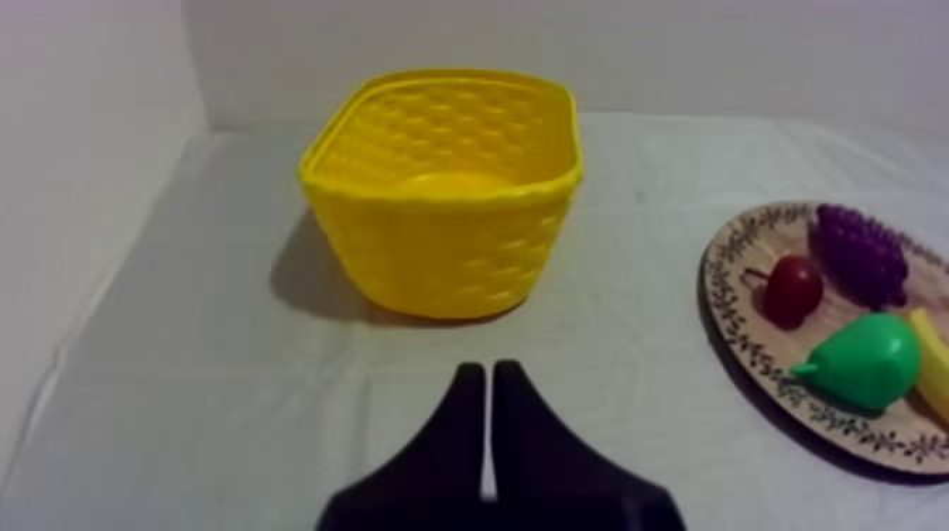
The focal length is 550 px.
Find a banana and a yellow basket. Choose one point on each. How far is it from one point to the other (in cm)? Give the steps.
Banana: pixel (934, 374), depth ≈ 28.3 cm
Yellow basket: pixel (439, 164), depth ≈ 54.0 cm
Gap in the image plane ≈ 40.7 cm
Depth gap = 54.0 - 28.3 = 25.7 cm
Straight-line distance = sqrt(gap in the image plane^2 + depth gap^2) = sqrt(40.7^2 + 25.7^2) = 48.1 cm
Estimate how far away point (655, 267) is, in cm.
43.9
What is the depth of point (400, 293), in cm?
37.4
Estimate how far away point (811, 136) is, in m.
0.65
